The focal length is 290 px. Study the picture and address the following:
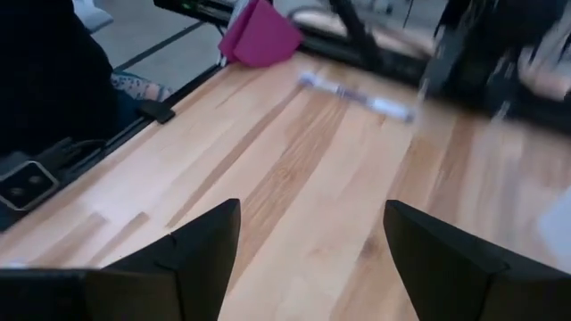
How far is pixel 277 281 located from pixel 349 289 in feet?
0.216

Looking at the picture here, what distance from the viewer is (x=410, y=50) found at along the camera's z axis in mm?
529

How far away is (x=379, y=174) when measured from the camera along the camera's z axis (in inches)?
13.80

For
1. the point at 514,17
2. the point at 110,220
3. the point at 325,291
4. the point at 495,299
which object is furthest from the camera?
the point at 514,17

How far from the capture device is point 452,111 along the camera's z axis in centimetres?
42.8

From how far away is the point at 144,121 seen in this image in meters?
0.403

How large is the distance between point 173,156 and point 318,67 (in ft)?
0.928

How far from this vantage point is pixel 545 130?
1.315 feet

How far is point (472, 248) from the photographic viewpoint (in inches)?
2.67

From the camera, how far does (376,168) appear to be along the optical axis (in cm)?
35.7

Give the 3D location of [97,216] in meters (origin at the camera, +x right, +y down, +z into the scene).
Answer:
(-0.202, 0.059, 0.308)

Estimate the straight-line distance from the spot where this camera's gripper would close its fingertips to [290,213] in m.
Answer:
0.209

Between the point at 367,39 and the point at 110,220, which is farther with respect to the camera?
the point at 367,39

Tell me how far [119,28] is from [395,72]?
99.19 inches

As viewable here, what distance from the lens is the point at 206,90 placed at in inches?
17.72

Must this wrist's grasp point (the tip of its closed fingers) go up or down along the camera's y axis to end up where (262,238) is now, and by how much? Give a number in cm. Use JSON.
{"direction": "down", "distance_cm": 6.0}

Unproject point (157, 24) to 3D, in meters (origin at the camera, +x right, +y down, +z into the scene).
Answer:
(-1.040, -1.107, 2.330)

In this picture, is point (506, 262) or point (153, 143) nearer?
point (506, 262)

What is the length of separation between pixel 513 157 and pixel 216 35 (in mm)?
2236

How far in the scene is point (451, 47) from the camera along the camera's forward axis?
1.635ft

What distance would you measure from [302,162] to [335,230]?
9.7cm

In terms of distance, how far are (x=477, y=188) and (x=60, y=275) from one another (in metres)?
0.396

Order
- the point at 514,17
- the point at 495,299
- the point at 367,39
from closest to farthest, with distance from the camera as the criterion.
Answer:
the point at 495,299, the point at 514,17, the point at 367,39

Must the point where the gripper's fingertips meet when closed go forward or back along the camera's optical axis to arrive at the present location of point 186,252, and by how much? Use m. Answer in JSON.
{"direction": "back", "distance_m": 0.044}

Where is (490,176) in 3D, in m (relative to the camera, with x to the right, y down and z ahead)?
(0.249, 0.018, 0.350)

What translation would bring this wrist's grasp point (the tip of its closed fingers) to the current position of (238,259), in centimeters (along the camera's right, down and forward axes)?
(-5.7, 7.7, 17.2)

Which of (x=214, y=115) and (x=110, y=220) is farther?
(x=214, y=115)
